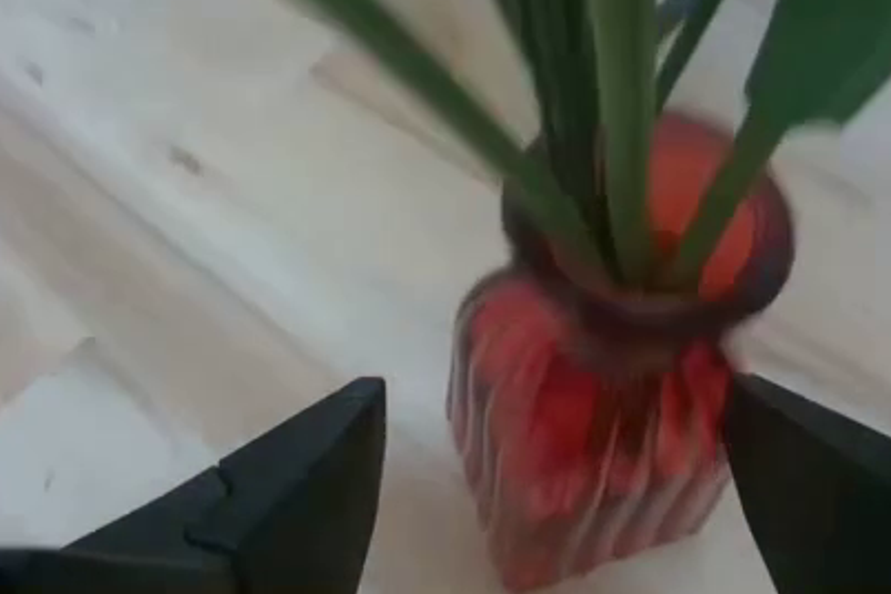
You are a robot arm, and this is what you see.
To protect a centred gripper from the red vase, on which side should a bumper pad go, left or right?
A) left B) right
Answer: B
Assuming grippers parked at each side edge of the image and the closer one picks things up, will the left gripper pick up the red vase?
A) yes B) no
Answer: B
